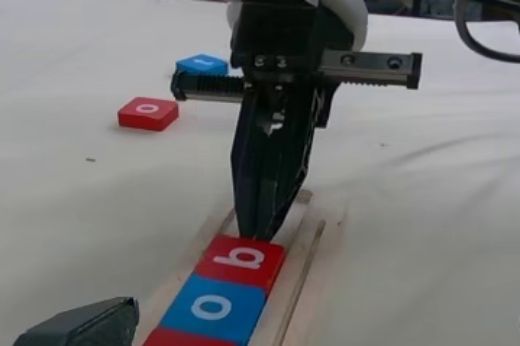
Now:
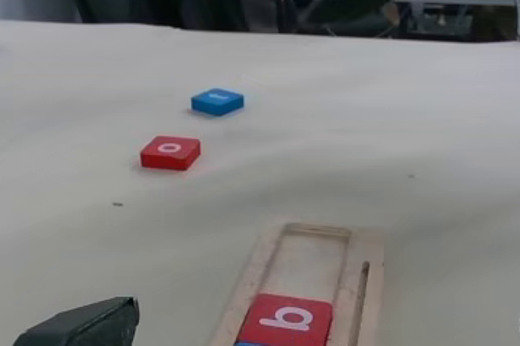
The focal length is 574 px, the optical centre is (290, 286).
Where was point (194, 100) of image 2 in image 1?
[179, 64]
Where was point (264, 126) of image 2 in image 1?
hidden
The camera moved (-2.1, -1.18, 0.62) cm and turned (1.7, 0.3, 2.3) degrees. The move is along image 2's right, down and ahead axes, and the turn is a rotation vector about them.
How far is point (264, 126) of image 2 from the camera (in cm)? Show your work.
In image 1: hidden, so can't triangulate
Depth ≈ 41.2 cm
